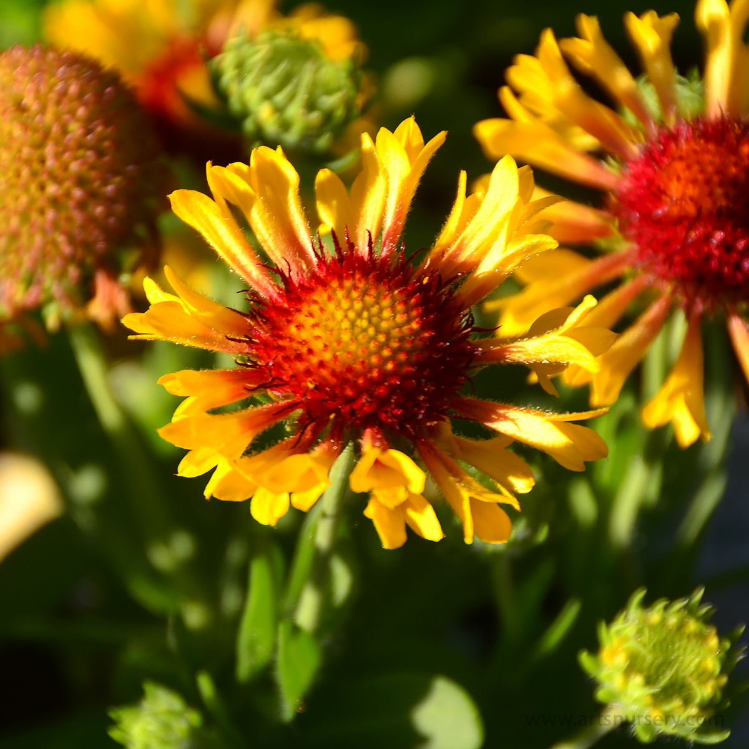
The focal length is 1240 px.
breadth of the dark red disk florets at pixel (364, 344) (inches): 1
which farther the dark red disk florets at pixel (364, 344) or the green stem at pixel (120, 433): green stem
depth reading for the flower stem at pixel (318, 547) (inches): 6
